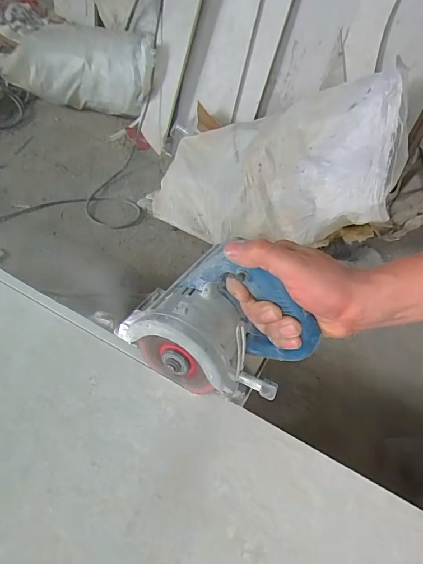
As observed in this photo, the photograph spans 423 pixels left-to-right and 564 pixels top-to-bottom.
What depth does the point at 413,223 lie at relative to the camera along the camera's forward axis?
114.4cm

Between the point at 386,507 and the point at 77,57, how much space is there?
4.504 ft

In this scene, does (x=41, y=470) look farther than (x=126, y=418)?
No

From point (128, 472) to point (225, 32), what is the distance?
1.100m

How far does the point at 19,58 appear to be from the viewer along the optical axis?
3.991 feet

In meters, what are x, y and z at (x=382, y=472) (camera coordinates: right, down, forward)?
(0.295, 0.330, 0.641)

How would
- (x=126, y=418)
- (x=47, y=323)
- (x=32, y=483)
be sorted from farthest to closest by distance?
1. (x=47, y=323)
2. (x=126, y=418)
3. (x=32, y=483)

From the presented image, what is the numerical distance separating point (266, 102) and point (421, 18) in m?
0.411

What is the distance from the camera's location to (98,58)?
1.201m

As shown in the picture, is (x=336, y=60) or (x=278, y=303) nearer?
(x=278, y=303)

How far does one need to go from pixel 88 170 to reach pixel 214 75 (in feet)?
1.524

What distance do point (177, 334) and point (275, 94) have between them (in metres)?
0.917

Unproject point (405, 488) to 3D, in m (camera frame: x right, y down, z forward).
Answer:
(0.329, 0.350, 0.628)

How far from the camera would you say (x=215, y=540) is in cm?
33.6

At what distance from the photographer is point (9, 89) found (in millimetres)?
1360

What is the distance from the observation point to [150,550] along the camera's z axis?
1.062ft

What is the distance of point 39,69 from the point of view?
3.987ft

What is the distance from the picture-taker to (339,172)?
78.7cm

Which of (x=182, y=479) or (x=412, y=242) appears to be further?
(x=412, y=242)

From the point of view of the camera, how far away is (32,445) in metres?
0.369

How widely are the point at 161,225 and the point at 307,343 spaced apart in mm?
735

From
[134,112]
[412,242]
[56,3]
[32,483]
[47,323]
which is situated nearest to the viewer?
[32,483]

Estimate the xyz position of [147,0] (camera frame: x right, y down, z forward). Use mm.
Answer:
(-234, -1019, 1380)
